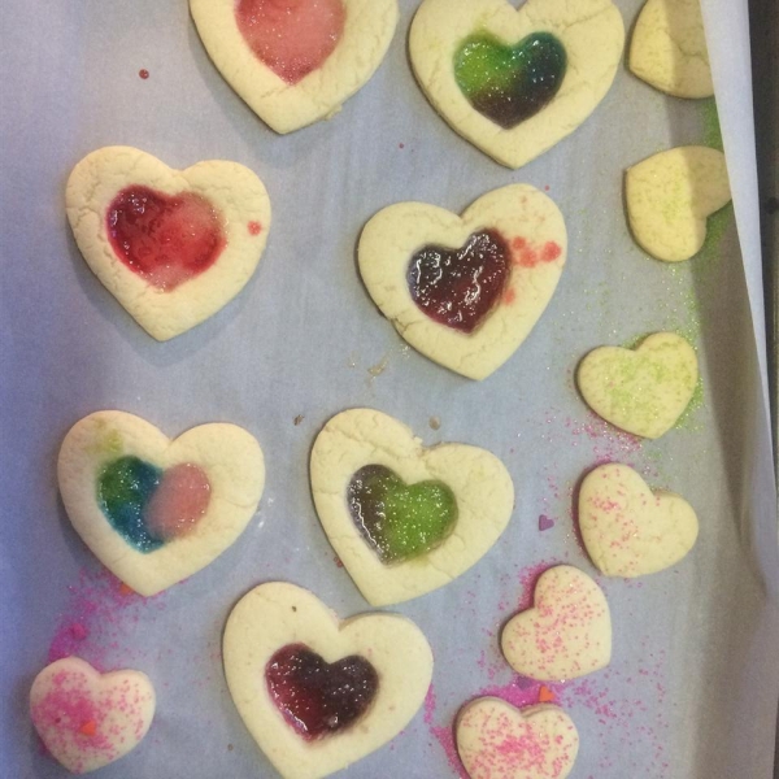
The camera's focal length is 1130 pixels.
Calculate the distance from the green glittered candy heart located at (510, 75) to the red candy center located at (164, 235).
Somewhere around 14.2 cm.
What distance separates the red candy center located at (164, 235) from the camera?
41.6 cm, roughly.
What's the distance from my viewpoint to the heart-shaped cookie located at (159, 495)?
41.5 cm.
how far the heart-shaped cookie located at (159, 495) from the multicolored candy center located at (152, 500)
Straight line: 0.3 cm.
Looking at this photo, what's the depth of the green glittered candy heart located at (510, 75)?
Maybe 42.1 cm.
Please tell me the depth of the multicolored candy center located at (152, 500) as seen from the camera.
Its depth is about 41.5 cm.
